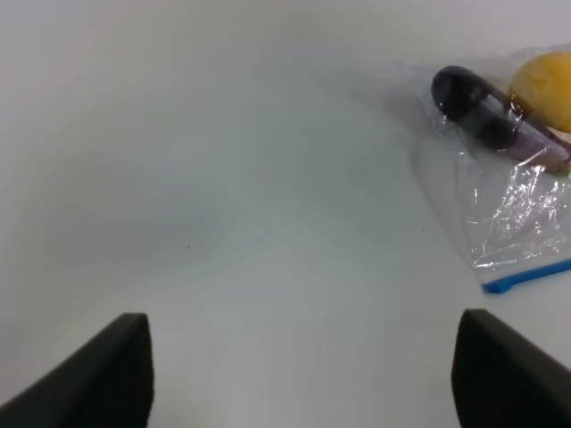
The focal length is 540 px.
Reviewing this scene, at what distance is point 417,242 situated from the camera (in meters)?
0.337

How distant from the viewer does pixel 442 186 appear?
368 millimetres

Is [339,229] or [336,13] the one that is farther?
[336,13]

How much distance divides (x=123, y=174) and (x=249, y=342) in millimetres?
146

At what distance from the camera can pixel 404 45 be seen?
46.6 cm

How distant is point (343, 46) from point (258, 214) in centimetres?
19.5

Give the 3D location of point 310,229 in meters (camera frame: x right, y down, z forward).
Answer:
(0.016, 0.012, 0.339)

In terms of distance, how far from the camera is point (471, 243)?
13.36 inches

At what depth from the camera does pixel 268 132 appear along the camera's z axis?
39.2 centimetres

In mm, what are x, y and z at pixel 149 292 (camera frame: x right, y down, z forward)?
(-75, 46, 304)

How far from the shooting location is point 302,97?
419mm

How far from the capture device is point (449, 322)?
304 millimetres

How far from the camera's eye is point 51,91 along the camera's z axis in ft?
1.330

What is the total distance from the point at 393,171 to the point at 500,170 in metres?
0.075

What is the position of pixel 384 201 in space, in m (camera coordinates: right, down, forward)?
(0.066, -0.006, 0.357)

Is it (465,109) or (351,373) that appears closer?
(351,373)

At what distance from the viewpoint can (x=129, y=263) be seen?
0.315 meters

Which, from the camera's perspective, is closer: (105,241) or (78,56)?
(105,241)

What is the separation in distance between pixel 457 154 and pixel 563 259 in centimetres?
9.9

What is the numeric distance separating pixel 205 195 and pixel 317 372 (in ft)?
0.443

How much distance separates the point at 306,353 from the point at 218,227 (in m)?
0.097
